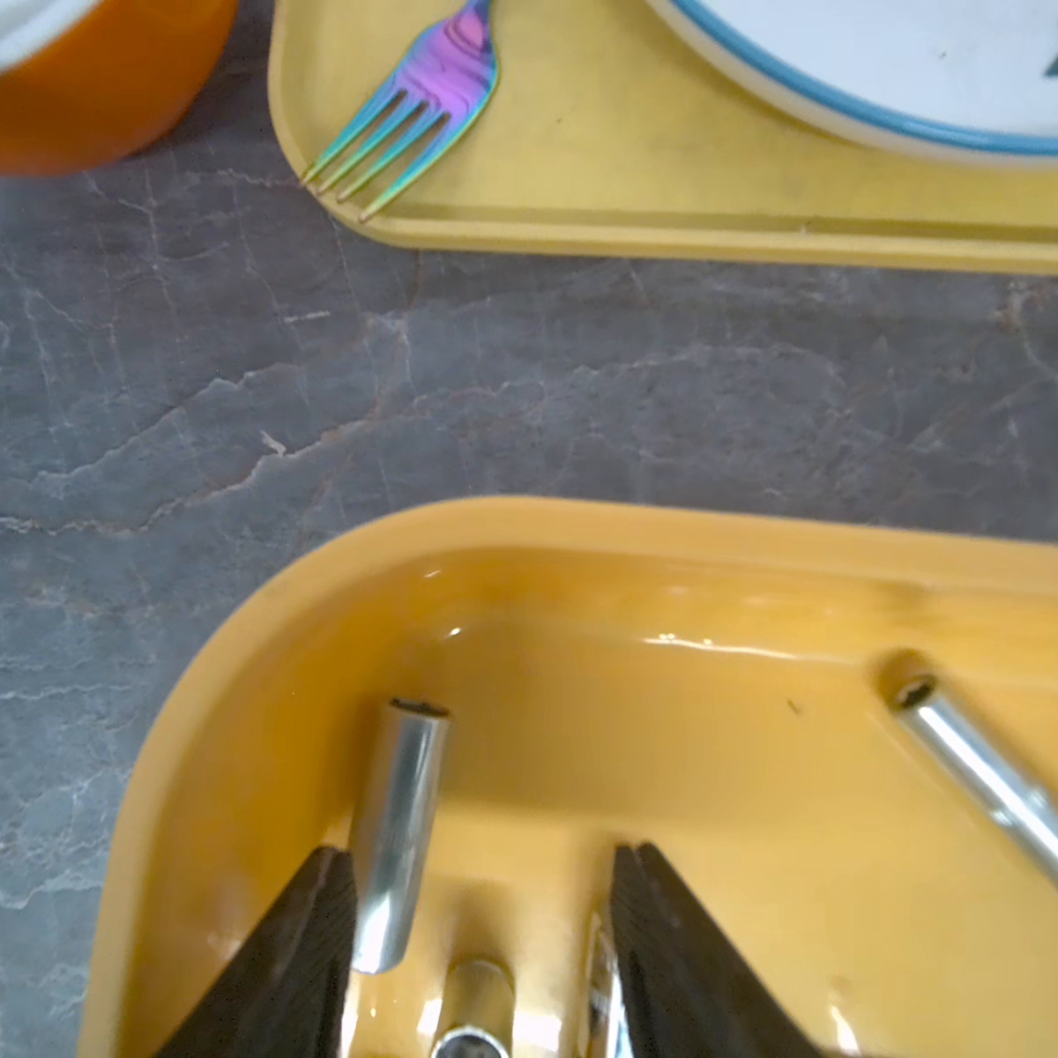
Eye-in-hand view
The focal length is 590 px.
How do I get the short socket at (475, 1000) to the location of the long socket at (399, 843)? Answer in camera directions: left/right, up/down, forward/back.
0.015 metres to the left, 0.029 metres up and 0.000 metres forward

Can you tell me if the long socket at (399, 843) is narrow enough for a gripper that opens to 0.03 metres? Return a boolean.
True

